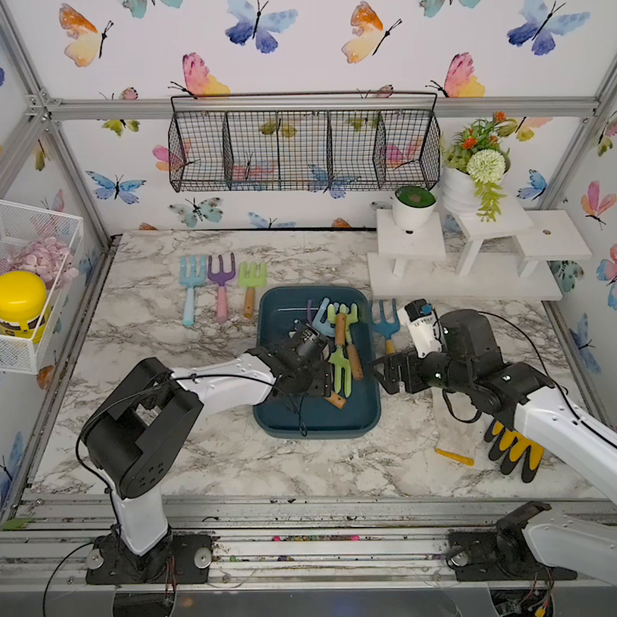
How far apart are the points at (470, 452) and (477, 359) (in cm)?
33.8
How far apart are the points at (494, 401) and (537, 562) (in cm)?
26.4
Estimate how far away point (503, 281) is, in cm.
112.2
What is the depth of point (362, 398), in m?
0.93
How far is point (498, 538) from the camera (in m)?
0.68
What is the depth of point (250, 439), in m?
0.89
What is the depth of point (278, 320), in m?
1.06
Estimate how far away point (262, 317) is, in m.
0.99
